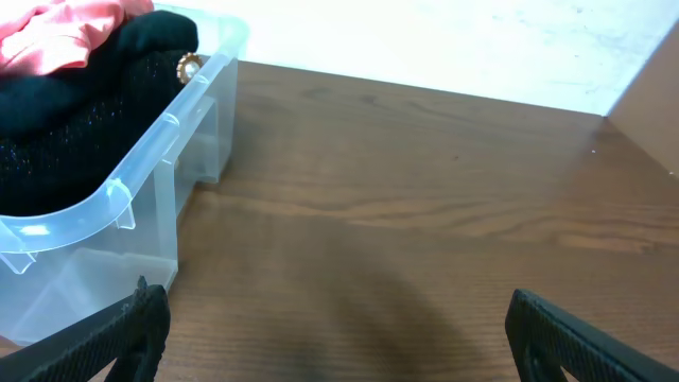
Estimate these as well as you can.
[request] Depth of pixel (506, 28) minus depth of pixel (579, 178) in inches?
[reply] ~3.4 in.
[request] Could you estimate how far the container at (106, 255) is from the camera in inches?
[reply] ~7.3 in.
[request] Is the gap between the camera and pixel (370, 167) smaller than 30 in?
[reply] Yes.
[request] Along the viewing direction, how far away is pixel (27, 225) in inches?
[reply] ~5.0 in.
